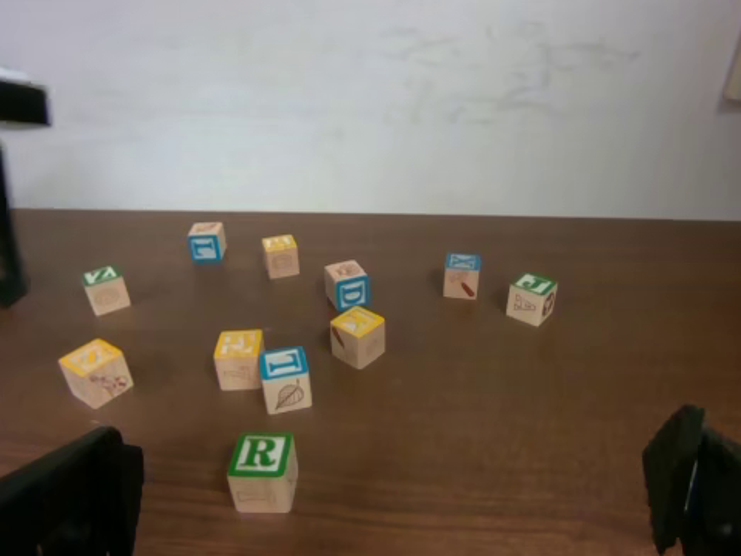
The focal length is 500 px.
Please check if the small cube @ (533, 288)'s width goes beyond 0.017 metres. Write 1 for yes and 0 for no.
1

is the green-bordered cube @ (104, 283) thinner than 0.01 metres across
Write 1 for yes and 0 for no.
0

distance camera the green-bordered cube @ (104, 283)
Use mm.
About 433 millimetres from the camera.

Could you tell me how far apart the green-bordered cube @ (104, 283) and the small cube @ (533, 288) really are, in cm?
It's about 37 centimetres.

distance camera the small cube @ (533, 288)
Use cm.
Maybe 41 centimetres.

